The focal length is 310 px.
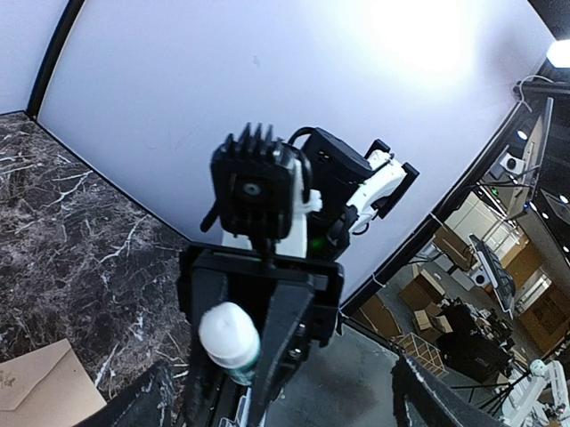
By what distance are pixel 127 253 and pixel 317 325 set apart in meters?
0.44

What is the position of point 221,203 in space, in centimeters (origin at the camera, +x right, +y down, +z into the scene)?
(-2.6, -0.5, 14.2)

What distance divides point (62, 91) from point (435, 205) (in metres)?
0.97

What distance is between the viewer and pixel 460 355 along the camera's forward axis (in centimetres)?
269.5

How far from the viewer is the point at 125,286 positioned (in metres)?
0.45

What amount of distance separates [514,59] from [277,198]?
714 mm

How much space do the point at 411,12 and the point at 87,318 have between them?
2.562 ft

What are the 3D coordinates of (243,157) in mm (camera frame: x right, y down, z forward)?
(-14, -23, 121)

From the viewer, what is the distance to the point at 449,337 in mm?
2782

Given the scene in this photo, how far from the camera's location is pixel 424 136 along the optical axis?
57.6 cm

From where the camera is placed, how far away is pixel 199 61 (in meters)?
0.57

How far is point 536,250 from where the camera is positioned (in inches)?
157.79

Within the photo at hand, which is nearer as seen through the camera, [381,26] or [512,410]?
[381,26]

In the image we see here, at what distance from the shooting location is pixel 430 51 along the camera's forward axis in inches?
19.99

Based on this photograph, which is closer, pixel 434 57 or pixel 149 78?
pixel 434 57

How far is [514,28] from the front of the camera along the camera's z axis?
1.464ft

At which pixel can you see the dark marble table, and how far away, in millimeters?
[71, 205], 490 millimeters
